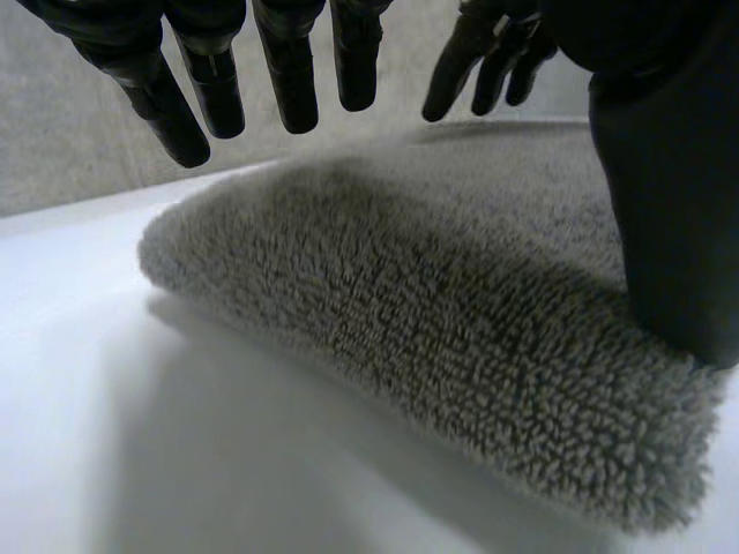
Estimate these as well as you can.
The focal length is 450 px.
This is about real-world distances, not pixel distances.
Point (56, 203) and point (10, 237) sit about 5 inches from each other.
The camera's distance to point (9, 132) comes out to 20 inches.
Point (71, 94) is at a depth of 21 inches.
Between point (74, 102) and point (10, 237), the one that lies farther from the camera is point (74, 102).
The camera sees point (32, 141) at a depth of 21 inches.
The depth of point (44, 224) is 19 inches.
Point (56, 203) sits 22 inches from the camera.
